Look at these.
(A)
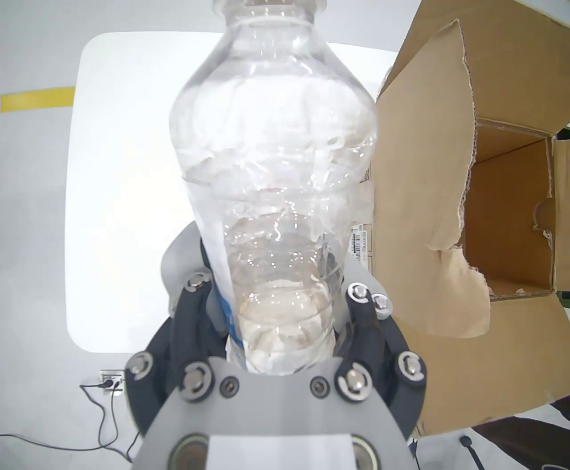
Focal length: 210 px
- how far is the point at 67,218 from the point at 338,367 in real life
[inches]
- 19in.
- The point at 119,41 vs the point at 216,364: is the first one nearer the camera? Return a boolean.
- False
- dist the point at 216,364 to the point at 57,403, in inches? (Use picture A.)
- 58in.
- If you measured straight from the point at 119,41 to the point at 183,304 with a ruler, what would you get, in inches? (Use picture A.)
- 22in.
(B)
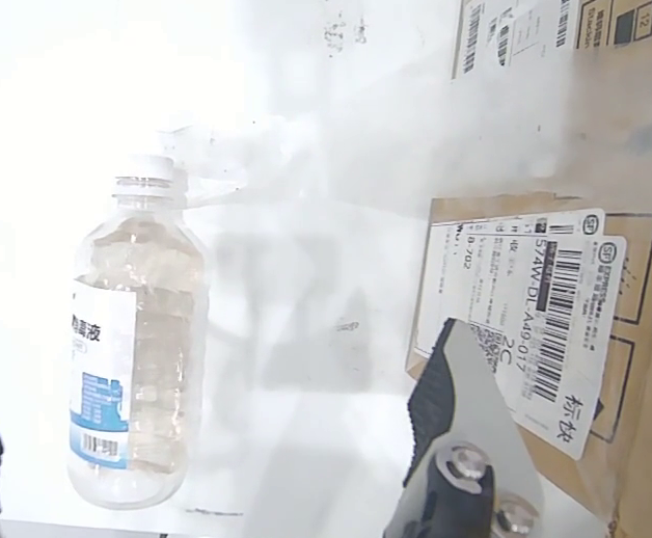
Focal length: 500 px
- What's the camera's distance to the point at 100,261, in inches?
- 9in.
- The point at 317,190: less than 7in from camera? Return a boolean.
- False
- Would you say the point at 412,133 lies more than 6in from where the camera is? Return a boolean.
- True
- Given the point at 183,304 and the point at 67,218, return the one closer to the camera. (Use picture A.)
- The point at 183,304.
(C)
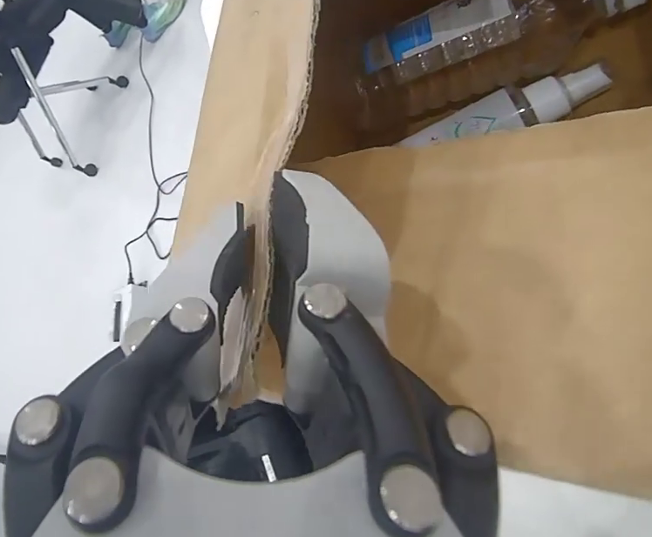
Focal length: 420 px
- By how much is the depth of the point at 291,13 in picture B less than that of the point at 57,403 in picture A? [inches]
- 23in.
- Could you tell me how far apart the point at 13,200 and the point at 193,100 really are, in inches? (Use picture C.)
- 58in.
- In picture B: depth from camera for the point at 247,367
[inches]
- 12in.
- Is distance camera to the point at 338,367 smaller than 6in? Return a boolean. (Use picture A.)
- True
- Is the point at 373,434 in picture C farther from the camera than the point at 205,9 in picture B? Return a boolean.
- False
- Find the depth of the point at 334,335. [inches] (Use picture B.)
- 12in.
